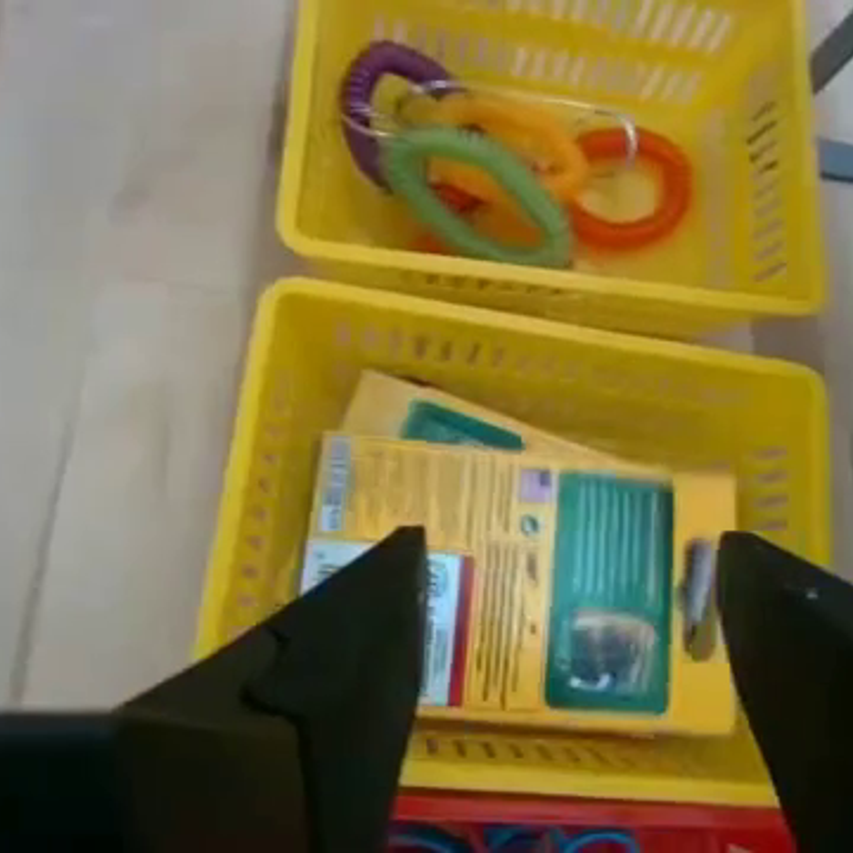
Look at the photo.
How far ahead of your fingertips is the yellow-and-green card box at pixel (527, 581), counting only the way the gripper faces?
8.0 centimeters
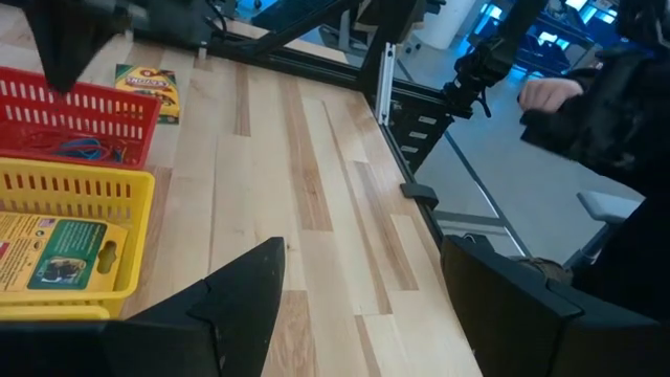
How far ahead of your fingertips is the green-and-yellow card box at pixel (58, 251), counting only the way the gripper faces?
12.4 centimeters
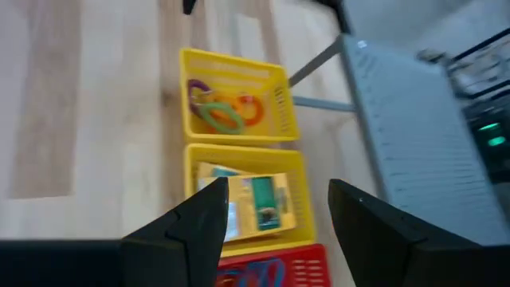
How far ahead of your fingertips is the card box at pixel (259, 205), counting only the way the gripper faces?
16.6 centimeters
